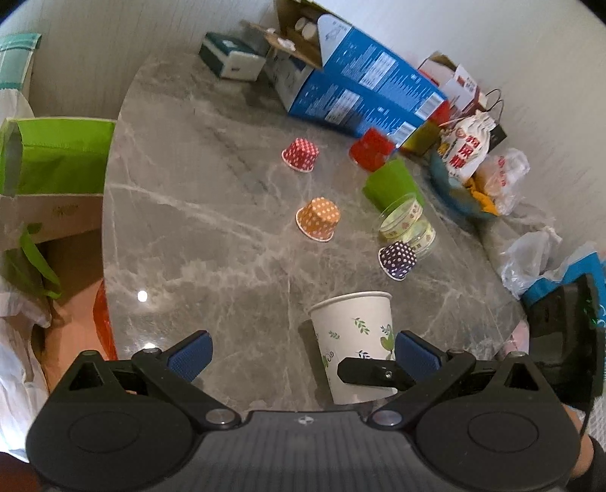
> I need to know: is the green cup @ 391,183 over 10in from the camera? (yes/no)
Yes.
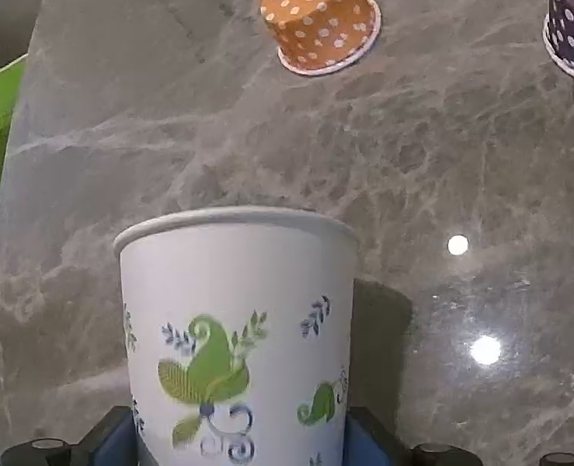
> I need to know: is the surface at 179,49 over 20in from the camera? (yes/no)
No.
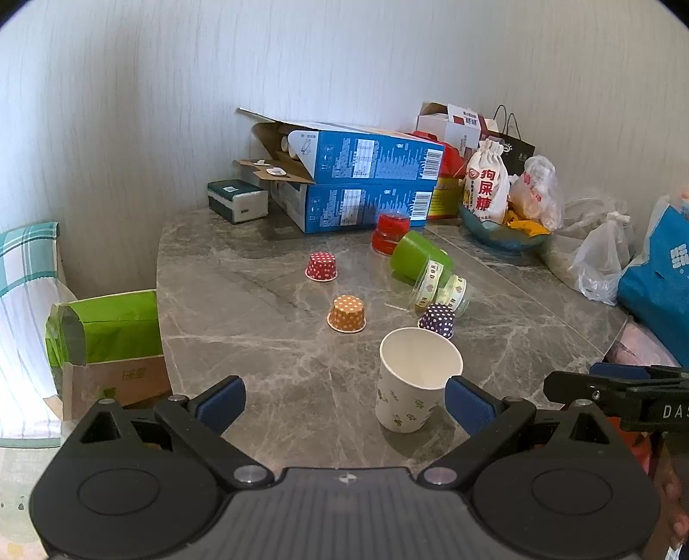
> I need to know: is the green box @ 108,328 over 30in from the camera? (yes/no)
No.
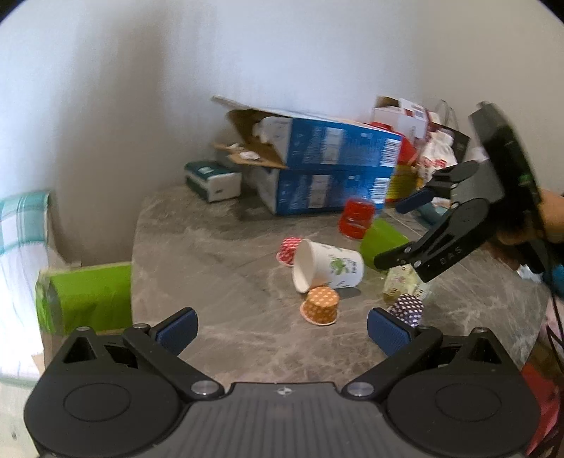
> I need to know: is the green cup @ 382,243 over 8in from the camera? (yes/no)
Yes.
